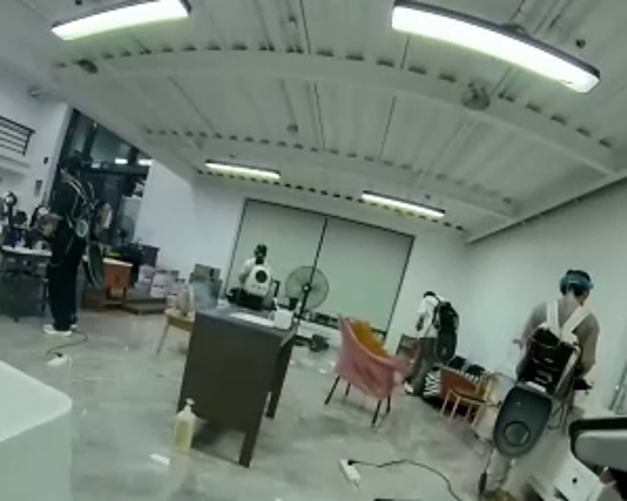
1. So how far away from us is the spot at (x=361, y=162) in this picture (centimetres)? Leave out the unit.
453.0
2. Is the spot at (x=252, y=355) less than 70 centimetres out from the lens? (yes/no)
No
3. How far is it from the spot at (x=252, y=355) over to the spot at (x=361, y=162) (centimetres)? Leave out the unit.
366.3
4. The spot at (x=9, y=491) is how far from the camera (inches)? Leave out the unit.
14.0
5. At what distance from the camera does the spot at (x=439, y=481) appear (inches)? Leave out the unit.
66.7
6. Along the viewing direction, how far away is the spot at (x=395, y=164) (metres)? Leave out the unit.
4.439
